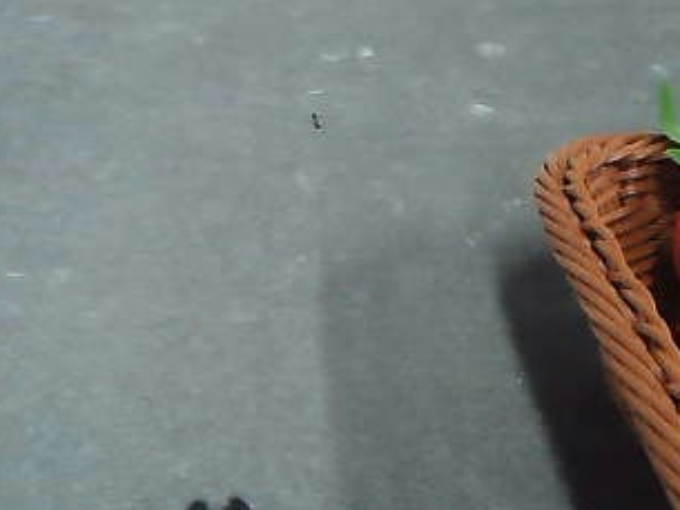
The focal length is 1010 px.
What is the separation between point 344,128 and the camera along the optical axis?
1.570 feet

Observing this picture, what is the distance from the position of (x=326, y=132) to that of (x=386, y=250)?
0.102 m

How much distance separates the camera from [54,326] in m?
0.344

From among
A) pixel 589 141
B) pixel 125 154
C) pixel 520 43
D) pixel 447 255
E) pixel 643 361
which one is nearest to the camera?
pixel 643 361

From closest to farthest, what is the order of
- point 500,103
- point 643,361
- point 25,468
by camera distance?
point 643,361 < point 25,468 < point 500,103

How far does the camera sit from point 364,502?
0.285 m

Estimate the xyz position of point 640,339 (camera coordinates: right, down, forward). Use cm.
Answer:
(6.8, 2.0, 24.1)

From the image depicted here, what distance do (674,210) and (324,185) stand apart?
0.154 m

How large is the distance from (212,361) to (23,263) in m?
0.094

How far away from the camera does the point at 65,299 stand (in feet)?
1.175

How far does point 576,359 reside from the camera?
34.1cm

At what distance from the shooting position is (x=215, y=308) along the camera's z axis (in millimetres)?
357

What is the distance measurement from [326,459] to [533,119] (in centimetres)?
24.7

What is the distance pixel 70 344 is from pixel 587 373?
0.171 m

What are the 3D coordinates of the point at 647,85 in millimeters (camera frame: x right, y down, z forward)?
(150, -83, 521)

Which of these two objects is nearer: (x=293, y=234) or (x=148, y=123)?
(x=293, y=234)

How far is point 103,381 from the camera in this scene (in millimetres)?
321

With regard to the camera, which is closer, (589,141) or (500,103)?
(589,141)

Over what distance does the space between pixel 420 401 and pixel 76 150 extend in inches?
8.50

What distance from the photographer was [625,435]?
0.311 meters

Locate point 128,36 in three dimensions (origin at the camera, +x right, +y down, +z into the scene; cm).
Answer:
(-12.0, -12.4, 56.9)

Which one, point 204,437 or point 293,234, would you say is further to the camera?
point 293,234

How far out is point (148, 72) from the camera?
526 mm
